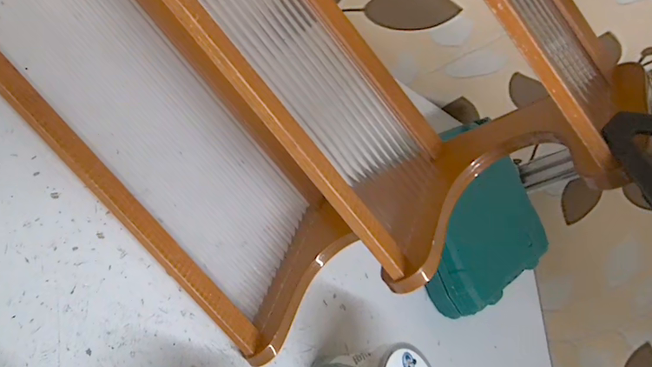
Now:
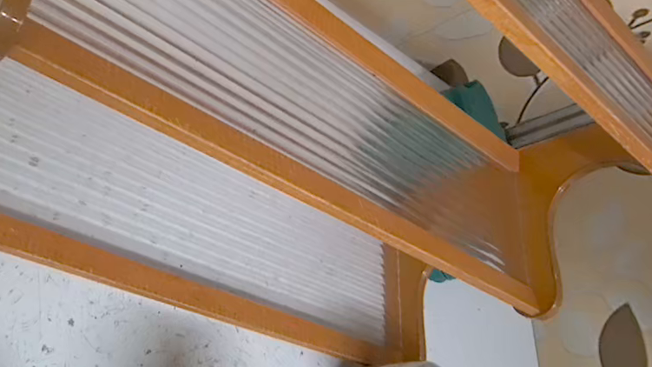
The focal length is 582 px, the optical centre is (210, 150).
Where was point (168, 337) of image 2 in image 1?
out of view
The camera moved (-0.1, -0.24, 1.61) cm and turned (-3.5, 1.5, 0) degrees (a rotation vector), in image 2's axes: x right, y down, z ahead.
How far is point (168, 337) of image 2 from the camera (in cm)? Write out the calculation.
In image 1: out of view, so can't triangulate
Estimated depth ≈ 44.8 cm
